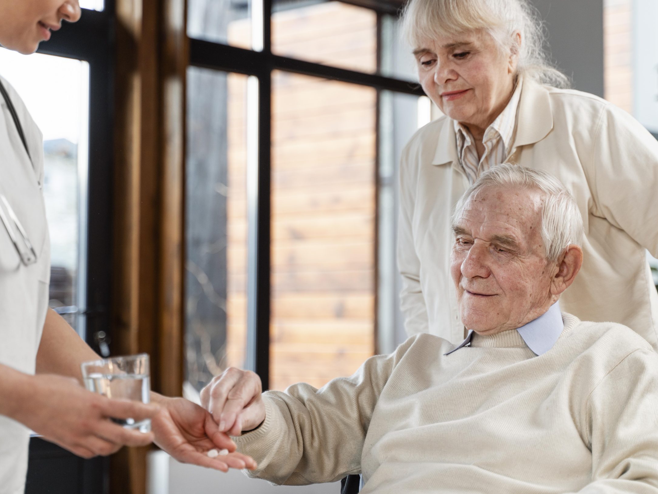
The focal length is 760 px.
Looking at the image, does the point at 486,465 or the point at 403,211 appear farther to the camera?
the point at 403,211

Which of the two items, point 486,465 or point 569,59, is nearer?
point 486,465

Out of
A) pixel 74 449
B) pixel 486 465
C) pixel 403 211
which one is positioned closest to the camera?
pixel 74 449

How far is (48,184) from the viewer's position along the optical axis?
3279 mm

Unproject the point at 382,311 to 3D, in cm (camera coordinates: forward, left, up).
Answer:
(458, -33, -39)

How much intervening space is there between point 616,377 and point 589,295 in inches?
17.0

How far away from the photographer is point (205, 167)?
377 centimetres

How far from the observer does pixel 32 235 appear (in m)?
1.11

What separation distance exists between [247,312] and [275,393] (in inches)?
85.9

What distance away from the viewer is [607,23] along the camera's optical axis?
529cm

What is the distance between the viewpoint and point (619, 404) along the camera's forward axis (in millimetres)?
1380

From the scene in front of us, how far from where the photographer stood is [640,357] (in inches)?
56.2

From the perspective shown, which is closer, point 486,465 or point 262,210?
point 486,465

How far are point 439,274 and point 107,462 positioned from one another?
6.66ft

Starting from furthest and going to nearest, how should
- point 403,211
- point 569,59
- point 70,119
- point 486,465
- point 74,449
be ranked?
point 569,59 → point 70,119 → point 403,211 → point 486,465 → point 74,449

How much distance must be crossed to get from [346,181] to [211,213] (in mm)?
1008

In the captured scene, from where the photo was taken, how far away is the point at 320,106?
4.33 m

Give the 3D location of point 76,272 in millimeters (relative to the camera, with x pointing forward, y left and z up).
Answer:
(3337, 1108, -110)

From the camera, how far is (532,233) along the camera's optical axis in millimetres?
1573

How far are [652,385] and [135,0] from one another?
2.80 m

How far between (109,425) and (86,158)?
8.80 feet

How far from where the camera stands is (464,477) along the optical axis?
1391 mm

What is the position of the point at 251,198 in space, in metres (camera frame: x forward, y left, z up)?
(3.79, 0.39, 0.24)
